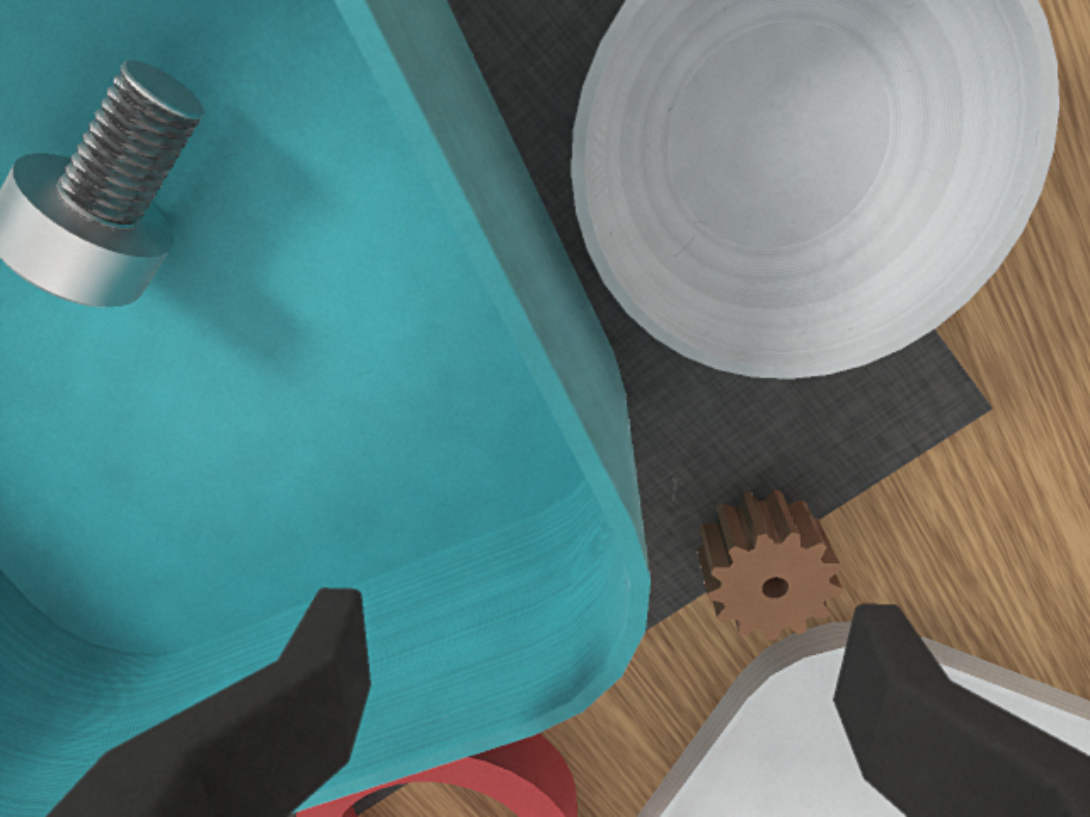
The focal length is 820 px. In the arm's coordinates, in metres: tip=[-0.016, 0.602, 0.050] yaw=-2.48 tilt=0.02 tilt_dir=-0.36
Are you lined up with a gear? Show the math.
Gear: pixel (762, 554)
Where the gripper would land: (591, 388)
Gap right in the image: about 0.051 m
Gap up in the image: about -0.041 m
Image right, in the arm's axes = (cos(yaw), sin(yaw)) = (cos(-2.48), sin(-2.48)) = (-0.789, -0.614)
Image up, in the arm's axes = (-sin(yaw), cos(yaw)) = (0.614, -0.789)
Move = gap right * image right + gap up * image up = 0.051 * (-0.789, -0.614) + (-0.041) * (0.614, -0.789) = (-0.065, 0.001) m
Goal = tip + move = (-0.016, 0.602) + (-0.065, 0.001) = (-0.081, 0.603) m
Distance to move = sqrt((-0.065)^2 + 0.001^2) = 0.065 m
Lined up (within 0.02 m)? 0.065 >= 0.02, so no
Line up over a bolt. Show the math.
Bolt: pixel (101, 194)
Where the gripper would land: (591, 388)
Gap right in the image: about -0.120 m
Gap up in the image: about 0.059 m
Image right, in the arm's axes = (cos(yaw), sin(yaw)) = (cos(-2.48), sin(-2.48)) = (-0.789, -0.614)
Image up, in the arm's axes = (-sin(yaw), cos(yaw)) = (0.614, -0.789)
Move = gap right * image right + gap up * image up = -0.120 * (-0.789, -0.614) + 0.059 * (0.614, -0.789) = (0.131, 0.027) m
Goal = tip + move = (-0.016, 0.602) + (0.131, 0.027) = (0.115, 0.629) m
Distance to move = sqrt(0.131^2 + 0.027^2) = 0.134 m
Lined up before the move (within 0.02 m)? 0.134 >= 0.02, so no
